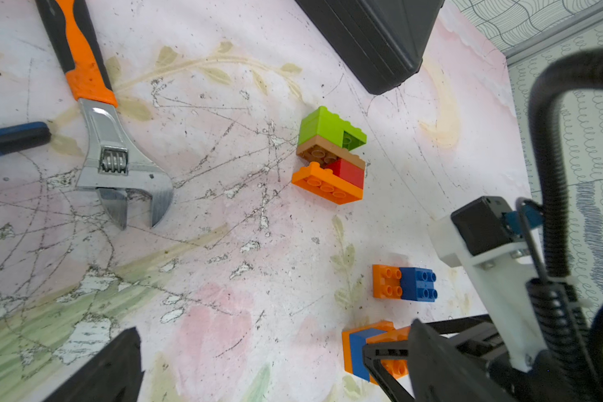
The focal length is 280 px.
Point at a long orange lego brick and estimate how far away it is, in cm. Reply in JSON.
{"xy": [319, 180], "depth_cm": 25.3}
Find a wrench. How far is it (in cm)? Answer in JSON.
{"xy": [118, 168], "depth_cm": 18.0}
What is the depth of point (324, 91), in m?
0.315
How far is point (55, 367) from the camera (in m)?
0.153
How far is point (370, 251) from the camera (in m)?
0.302
